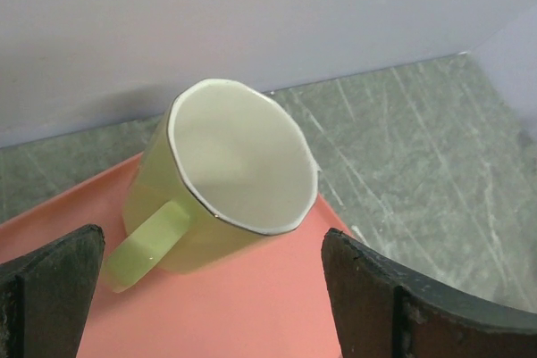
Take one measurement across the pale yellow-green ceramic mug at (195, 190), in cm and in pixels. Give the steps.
Actual size ≈ 7.5 cm
Edges: (165, 114), (223, 257)
Size in the image = √((223 - 165)² + (257 - 114)²) = 154 px
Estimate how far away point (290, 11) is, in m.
0.30
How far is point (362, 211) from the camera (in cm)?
38.8
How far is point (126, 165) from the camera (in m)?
0.27
